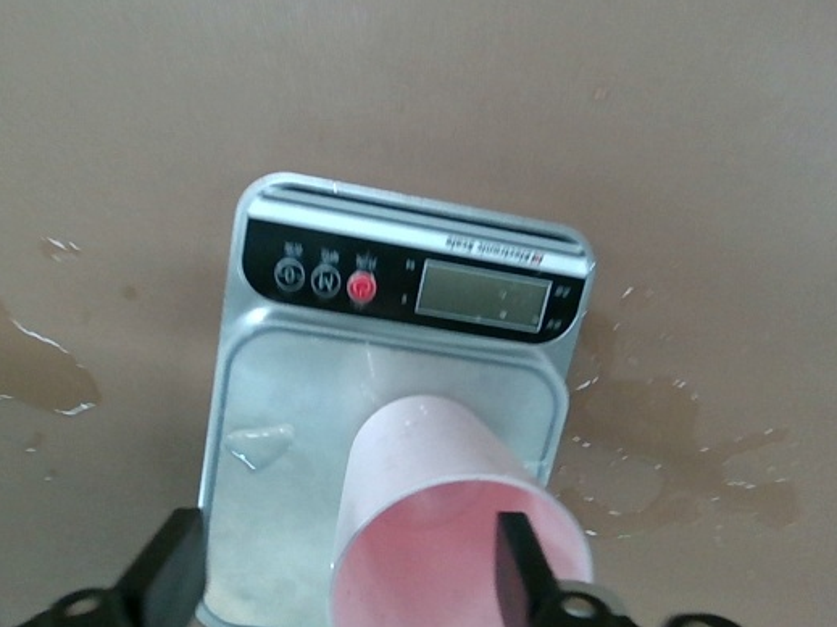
Operator: quick one: wrist camera frame, up or down for the fingers to point at the cup at 420,473
Robot: up
Operator: What's the left-right separation from the fingertips to the scale at 286,463 in millimeters? Roughly is fine. Use signs: + is right.
Robot: -32
Operator: How far left or right of the fingertips is the cup at 420,473 in millimeters? Roughly is fine. Count right as positive.
Robot: 19
Operator: Along the approach axis only, how far from the fingertips to the scale at 286,463 in millimeters? Roughly is fine.
Robot: 91
